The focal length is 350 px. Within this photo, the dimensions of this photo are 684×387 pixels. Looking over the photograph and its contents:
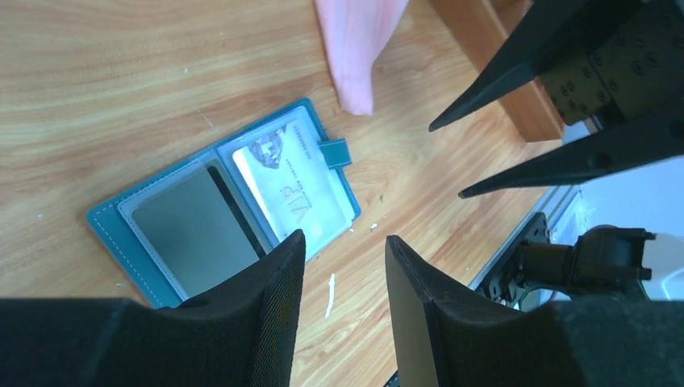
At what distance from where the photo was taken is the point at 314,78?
0.265 meters

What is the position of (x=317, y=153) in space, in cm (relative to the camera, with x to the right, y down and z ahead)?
(-2.2, -3.1, 24.8)

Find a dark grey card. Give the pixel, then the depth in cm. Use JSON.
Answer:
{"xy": [193, 230], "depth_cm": 19.6}

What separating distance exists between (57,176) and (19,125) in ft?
0.086

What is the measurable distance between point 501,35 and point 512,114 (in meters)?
0.137

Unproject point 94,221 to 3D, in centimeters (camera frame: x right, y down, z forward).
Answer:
(-12.3, 1.2, 16.7)

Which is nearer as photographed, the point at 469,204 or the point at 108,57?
the point at 108,57

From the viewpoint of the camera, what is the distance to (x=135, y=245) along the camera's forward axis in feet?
0.580

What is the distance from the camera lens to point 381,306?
1.025 feet

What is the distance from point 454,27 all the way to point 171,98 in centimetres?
31.0

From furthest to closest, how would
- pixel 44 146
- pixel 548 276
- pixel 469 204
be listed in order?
pixel 548 276 > pixel 469 204 > pixel 44 146

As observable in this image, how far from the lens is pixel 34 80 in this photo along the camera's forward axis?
0.161m

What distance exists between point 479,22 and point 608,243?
0.287m

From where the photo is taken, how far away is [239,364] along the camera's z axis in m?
0.060

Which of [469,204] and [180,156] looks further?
[469,204]

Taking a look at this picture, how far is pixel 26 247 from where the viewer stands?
15.9cm

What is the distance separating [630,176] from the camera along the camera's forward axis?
632 mm

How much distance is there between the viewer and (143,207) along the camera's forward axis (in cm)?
17.8
